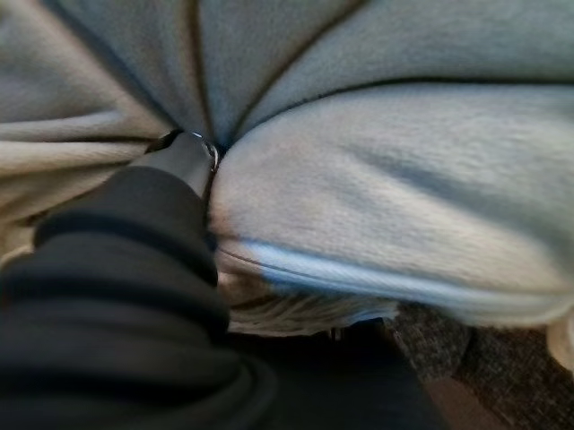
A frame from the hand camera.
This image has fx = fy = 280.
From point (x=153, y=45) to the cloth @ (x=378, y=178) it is 6.7 centimetres.
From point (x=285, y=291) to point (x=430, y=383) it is 25.2 centimetres.
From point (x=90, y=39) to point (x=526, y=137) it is 10.6 centimetres.
